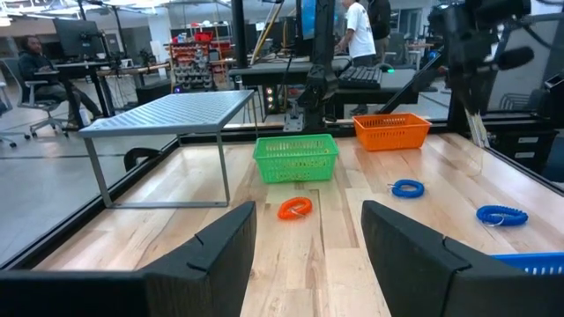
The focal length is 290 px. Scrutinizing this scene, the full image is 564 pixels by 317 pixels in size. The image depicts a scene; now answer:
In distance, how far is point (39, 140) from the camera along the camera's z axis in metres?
3.778

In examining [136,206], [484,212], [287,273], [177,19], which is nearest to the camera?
[287,273]

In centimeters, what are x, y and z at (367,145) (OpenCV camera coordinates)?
(18.1, -3.4, 62.7)

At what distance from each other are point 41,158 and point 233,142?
3.559 meters

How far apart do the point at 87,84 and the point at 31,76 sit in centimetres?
60.7

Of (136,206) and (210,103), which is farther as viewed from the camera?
(210,103)

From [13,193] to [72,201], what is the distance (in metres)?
0.687

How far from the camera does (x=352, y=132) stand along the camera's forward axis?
732 mm

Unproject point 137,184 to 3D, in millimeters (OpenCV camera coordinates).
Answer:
(-286, 45, 551)

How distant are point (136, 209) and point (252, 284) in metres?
0.272

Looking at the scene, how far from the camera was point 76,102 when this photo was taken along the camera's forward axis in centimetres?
361.6

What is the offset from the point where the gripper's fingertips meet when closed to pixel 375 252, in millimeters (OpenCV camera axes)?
(20, 10, -17)

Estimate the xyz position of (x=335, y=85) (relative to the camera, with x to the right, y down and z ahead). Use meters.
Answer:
(0.125, -0.186, 0.702)

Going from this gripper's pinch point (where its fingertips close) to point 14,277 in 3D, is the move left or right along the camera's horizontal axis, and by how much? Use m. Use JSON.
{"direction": "left", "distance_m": 0.043}

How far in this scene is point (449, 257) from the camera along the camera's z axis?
6.4 cm

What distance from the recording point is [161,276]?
4.0cm

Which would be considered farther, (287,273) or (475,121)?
(475,121)

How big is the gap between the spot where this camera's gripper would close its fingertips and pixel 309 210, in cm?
31.8

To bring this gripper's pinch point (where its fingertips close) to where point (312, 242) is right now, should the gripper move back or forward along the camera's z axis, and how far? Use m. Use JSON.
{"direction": "forward", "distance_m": 0.246}

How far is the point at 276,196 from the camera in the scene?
0.471 m

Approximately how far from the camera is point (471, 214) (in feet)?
1.276

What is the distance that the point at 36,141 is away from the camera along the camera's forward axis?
12.285 feet

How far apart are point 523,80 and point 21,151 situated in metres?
4.863

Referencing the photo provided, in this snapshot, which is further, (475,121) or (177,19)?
(177,19)

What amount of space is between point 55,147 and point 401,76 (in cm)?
406.5

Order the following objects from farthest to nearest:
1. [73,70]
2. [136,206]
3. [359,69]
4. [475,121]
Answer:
1. [73,70]
2. [359,69]
3. [475,121]
4. [136,206]

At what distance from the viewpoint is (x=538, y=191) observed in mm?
433
